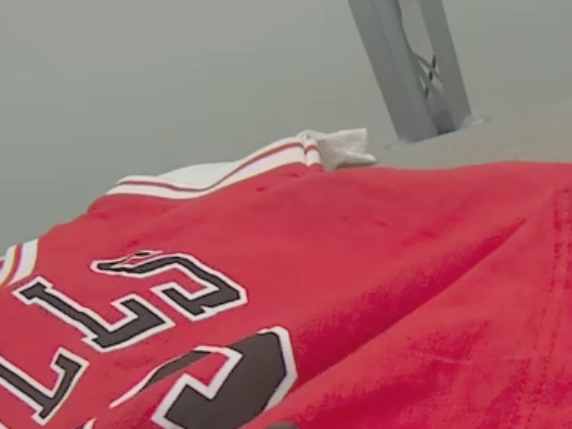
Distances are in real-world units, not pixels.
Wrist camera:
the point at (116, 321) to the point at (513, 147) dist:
18.4 centimeters.
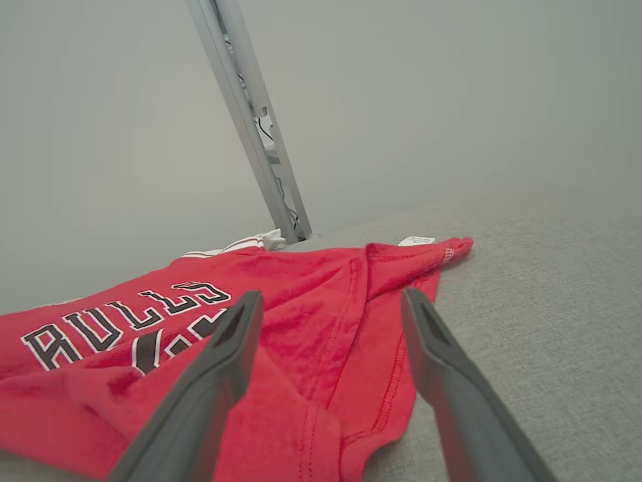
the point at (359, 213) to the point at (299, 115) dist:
22.1 centimeters.
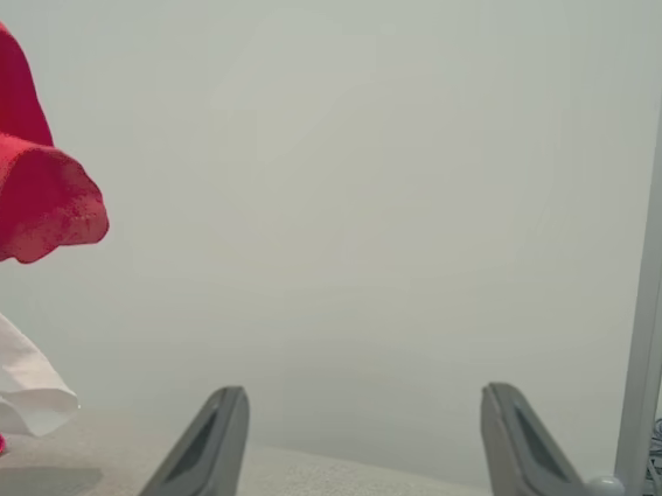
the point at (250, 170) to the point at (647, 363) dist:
48.6 centimeters.
